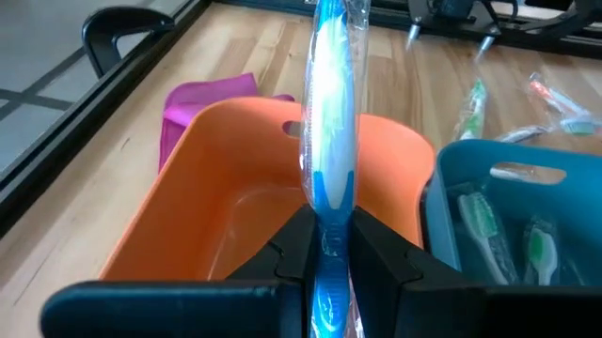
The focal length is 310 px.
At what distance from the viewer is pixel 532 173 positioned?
0.20m

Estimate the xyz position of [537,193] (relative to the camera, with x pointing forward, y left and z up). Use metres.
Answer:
(0.204, -0.159, -0.015)

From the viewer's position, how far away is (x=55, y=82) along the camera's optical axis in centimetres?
166.4

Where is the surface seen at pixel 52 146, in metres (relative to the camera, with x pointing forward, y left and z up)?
(0.234, 0.195, 0.019)

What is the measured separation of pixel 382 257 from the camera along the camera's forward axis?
0.07 meters

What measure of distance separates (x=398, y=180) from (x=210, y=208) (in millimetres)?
127

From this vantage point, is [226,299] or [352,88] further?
[352,88]

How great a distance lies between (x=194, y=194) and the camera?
0.589 feet

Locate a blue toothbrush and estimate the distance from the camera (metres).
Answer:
(331, 122), 0.093 metres

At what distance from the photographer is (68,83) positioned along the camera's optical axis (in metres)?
1.67

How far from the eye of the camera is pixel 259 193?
9.30 inches

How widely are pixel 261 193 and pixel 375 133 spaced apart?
9.8 cm

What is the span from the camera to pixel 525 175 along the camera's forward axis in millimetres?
198

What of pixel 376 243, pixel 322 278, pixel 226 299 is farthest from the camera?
pixel 322 278

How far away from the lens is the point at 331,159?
3.66 inches

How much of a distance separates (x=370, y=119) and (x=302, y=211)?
0.11m

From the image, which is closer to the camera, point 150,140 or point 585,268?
point 585,268

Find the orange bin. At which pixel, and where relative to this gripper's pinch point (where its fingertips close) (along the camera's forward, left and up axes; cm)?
(216, 203), offset (10.1, 7.0, -0.3)

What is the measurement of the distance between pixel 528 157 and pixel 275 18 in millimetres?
388
